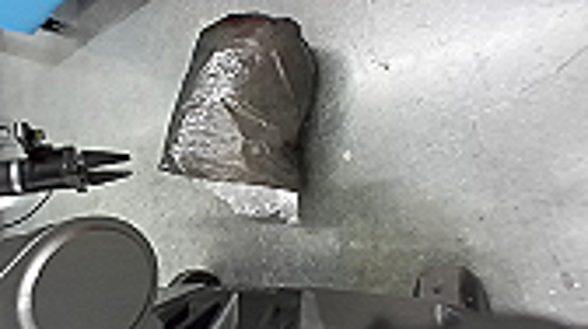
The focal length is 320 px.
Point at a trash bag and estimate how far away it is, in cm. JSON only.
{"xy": [243, 106], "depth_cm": 51.5}
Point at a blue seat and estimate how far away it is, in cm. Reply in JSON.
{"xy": [26, 15], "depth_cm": 125.2}
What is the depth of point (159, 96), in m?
0.980
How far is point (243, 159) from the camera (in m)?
0.517
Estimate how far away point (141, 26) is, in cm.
105.3
